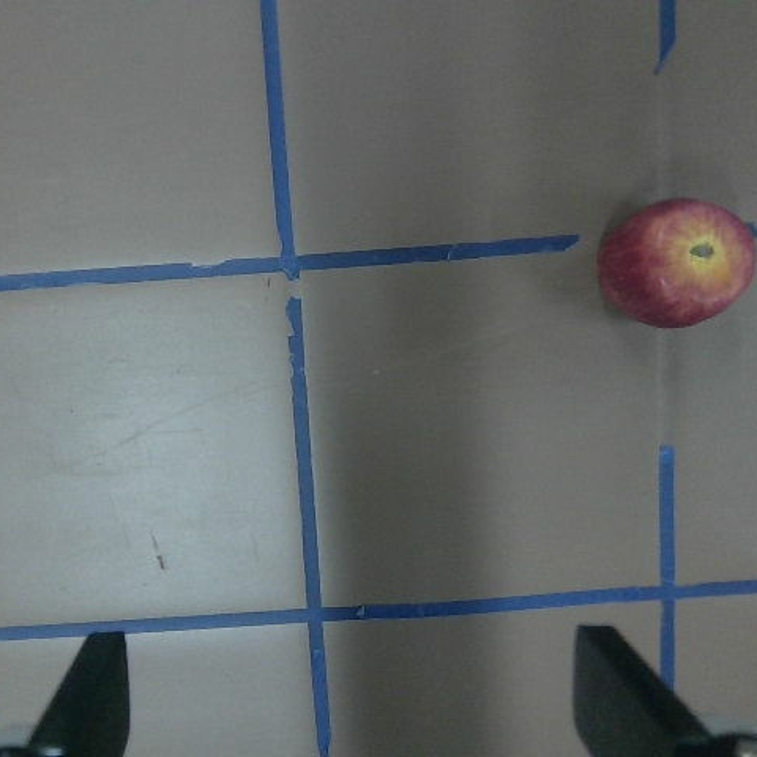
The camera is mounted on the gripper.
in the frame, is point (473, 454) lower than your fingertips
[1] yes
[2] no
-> 2
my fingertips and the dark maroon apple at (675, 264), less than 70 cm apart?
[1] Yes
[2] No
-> 1
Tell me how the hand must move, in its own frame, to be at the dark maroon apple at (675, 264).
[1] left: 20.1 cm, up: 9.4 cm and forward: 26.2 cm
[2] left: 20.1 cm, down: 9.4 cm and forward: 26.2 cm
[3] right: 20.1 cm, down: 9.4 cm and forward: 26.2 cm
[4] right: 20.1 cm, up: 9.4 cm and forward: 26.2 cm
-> 4
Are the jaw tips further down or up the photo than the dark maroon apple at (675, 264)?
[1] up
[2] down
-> 2
